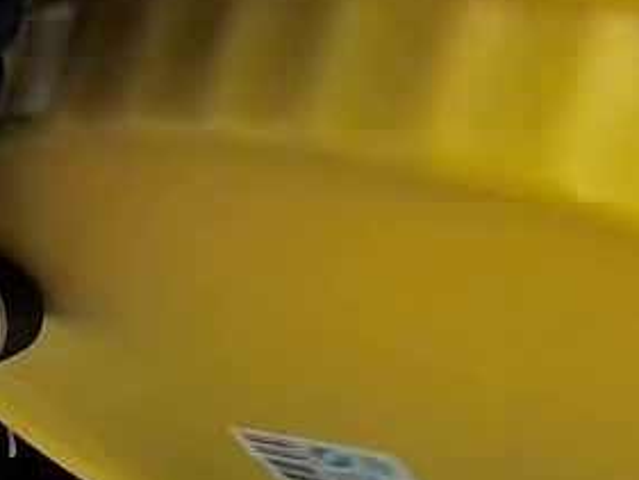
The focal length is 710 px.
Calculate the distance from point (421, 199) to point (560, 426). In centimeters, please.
4.5 cm
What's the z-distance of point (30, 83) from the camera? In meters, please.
0.074 m
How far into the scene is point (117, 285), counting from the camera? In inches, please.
4.1 in
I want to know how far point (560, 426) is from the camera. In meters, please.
0.102 m
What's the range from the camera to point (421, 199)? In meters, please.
0.073 m
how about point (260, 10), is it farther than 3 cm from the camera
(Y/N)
Y
